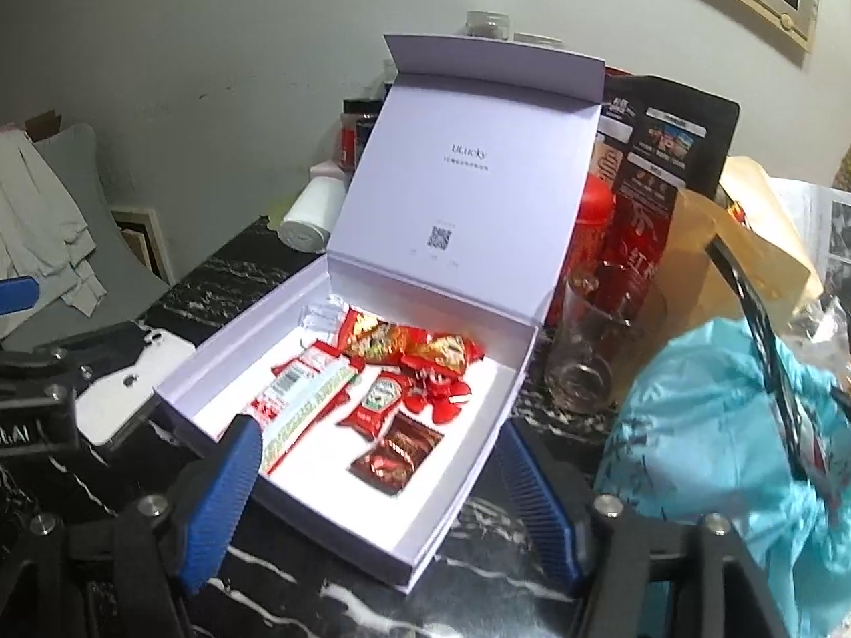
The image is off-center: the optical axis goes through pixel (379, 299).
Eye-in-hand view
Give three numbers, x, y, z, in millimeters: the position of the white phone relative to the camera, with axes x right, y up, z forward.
(-239, -70, 339)
